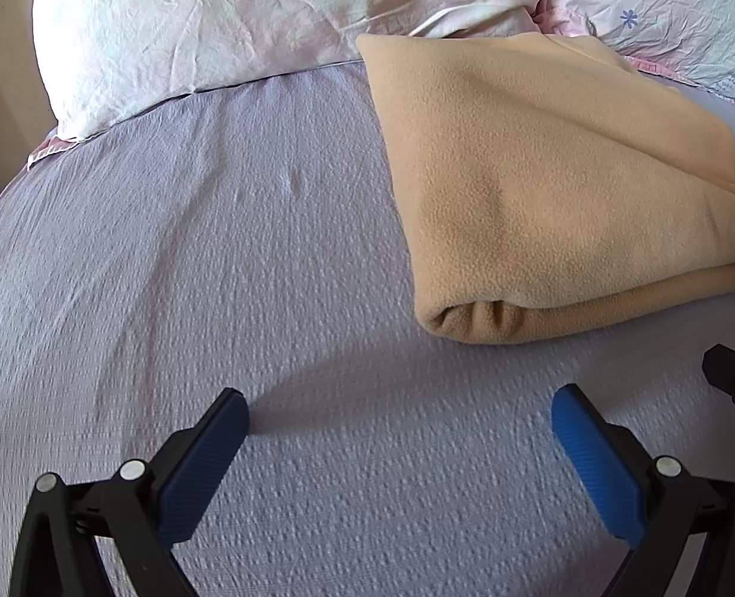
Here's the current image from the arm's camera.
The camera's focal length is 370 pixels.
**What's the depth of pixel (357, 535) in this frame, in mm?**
About 95 mm

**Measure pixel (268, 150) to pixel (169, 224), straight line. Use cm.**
About 7.4 cm

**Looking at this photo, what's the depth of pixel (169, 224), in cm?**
About 17.6 cm

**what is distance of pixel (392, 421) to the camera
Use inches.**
About 4.5 in

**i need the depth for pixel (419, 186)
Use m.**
About 0.121 m

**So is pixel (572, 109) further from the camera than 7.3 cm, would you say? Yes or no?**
Yes

